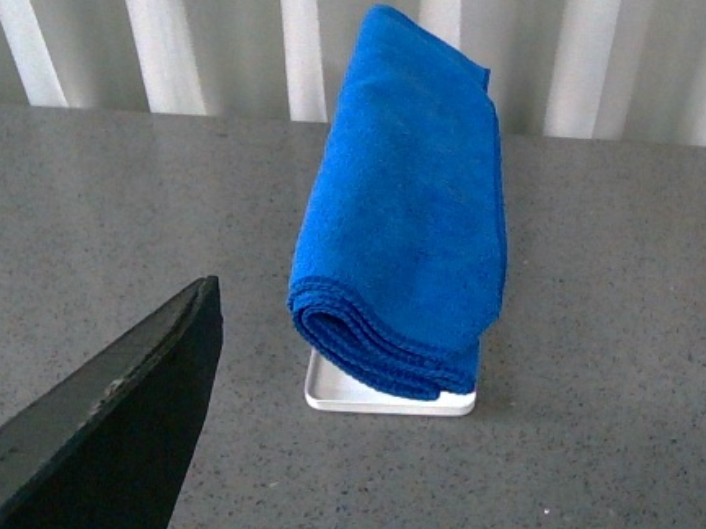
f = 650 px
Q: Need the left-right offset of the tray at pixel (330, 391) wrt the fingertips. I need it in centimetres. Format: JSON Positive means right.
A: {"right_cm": -6.6}
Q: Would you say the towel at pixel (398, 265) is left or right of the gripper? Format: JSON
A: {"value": "left"}
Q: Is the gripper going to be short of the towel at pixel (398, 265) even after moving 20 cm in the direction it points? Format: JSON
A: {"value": false}
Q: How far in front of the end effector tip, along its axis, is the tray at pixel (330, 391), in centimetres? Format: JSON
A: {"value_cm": 20.5}
